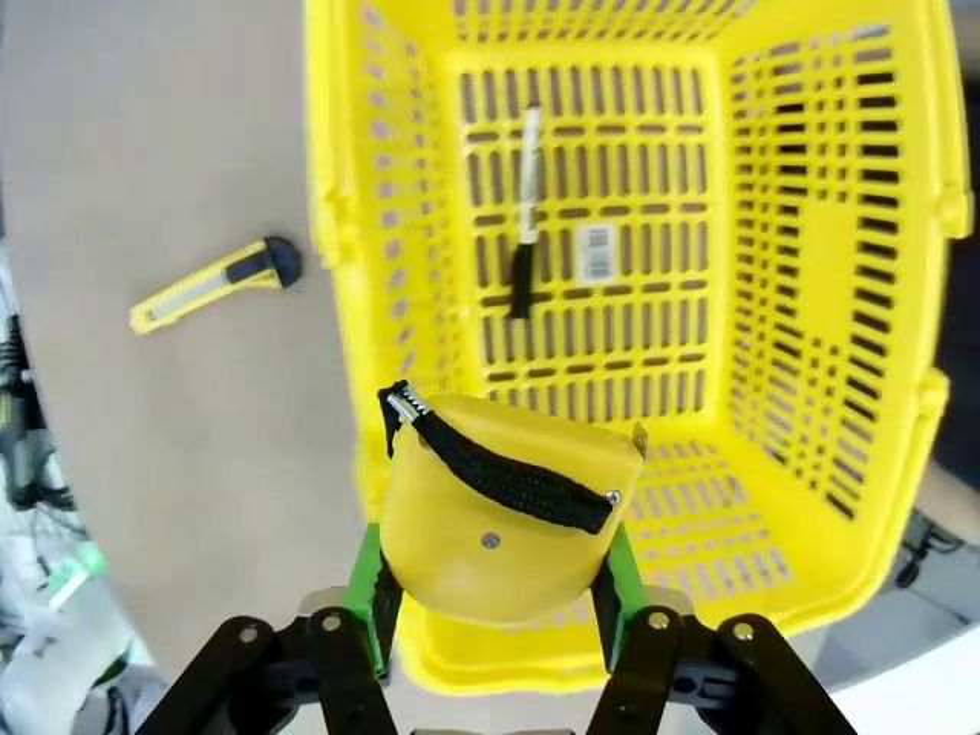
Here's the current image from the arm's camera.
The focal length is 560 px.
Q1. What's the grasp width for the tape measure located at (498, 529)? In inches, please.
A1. Approximately 2.0 inches.

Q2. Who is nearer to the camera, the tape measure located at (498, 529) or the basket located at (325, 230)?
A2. It looks like the tape measure is nearer.

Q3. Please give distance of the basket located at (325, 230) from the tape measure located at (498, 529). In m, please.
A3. ~0.108 meters

